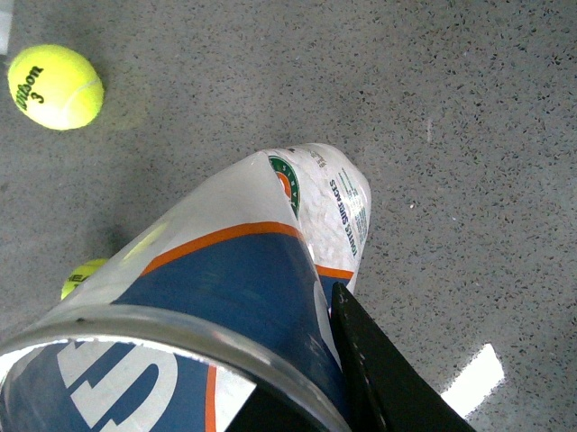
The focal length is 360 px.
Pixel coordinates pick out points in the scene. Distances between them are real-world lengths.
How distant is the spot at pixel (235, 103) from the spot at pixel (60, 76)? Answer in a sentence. The spot at pixel (60, 76) and the spot at pixel (235, 103) are 146 millimeters apart.
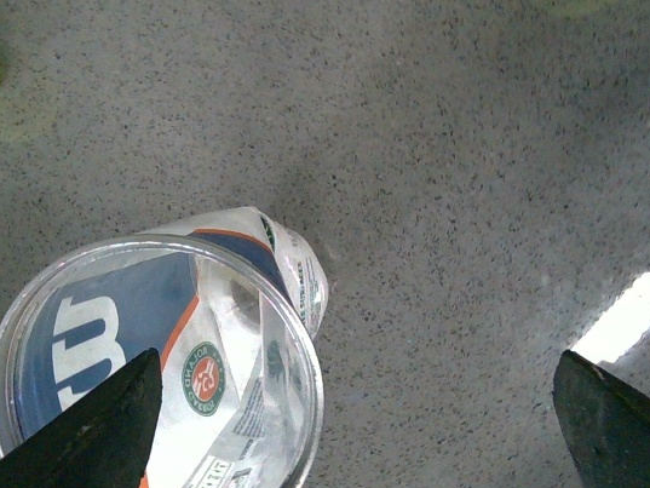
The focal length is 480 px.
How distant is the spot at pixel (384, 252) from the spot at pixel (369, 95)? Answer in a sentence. The spot at pixel (369, 95) and the spot at pixel (384, 252) are 99 millimeters apart.
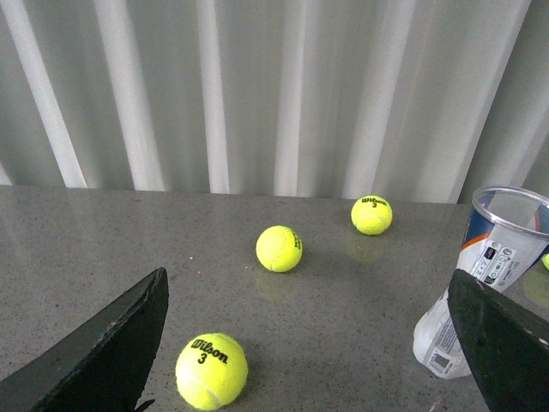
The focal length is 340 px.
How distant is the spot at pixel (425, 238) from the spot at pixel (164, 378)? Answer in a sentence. The spot at pixel (164, 378) and the spot at pixel (425, 238) are 481 millimeters apart.
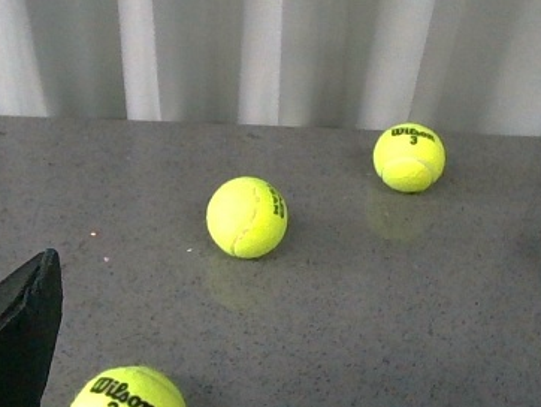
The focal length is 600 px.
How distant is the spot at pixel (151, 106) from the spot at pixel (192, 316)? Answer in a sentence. The spot at pixel (192, 316) and the spot at pixel (151, 106) are 310 millimeters apart.
